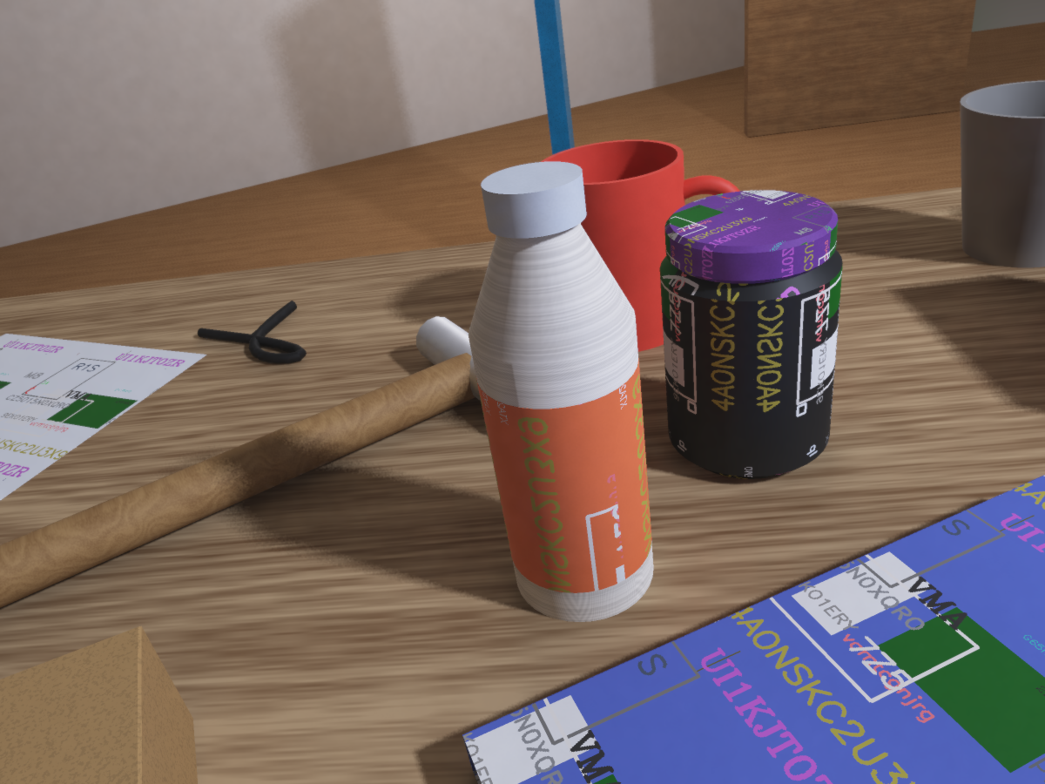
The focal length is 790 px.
Query: Find the distance between the jar seen at column 751, row 330 and the camera. Tell me briefly.
Result: 30.1 centimetres or so.
Query: From this vantage point, how far off is the hammer seen at column 241, row 469? Tell me briefly.
Result: 37.0 centimetres, roughly.
Query: Of the two, the bottle seen at column 562, row 400 and the point at column 951, row 219, which is closest to the camera? Tell me briefly.
Result: The bottle seen at column 562, row 400 is nearer.
